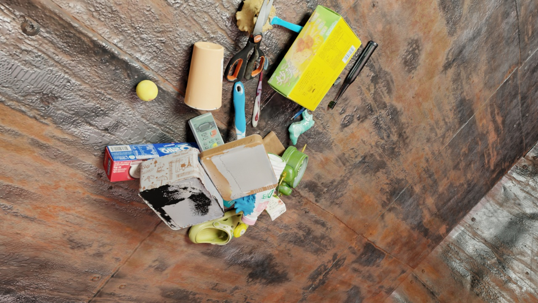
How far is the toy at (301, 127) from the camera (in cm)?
106.7
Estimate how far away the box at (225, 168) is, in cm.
81.5
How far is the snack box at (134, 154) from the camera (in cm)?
84.4
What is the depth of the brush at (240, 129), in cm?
91.6
